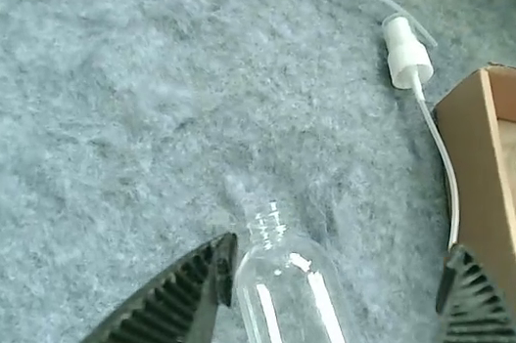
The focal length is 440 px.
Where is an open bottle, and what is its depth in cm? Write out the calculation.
Position in the image: (293, 321)
Edges: (243, 320), (340, 294)
Apparent span = sqrt((340 - 243)**2 + (320 - 294)**2) = 100 px
Physical span ~ 4.7 cm
Depth = focal length * physical span / apparent span = 440 * 4.7 / 100 = 20.7 cm
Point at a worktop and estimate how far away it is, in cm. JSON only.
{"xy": [98, 124], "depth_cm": 20.3}
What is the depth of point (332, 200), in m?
0.22
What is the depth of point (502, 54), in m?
0.30
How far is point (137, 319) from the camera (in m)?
0.09
